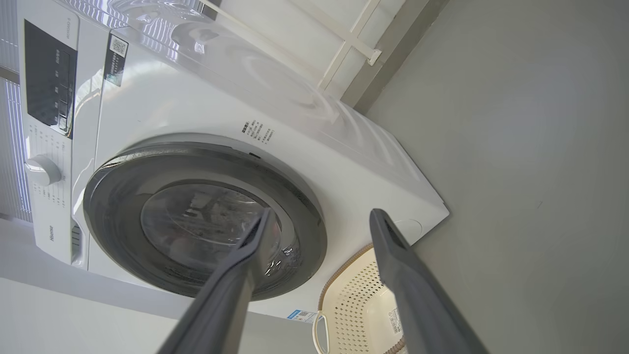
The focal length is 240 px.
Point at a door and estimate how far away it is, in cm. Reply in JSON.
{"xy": [112, 196], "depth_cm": 41.9}
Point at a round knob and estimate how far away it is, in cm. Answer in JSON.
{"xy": [42, 169], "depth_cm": 40.6}
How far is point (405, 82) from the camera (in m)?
1.01
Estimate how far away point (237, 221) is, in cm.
64.8
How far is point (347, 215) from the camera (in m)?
0.53
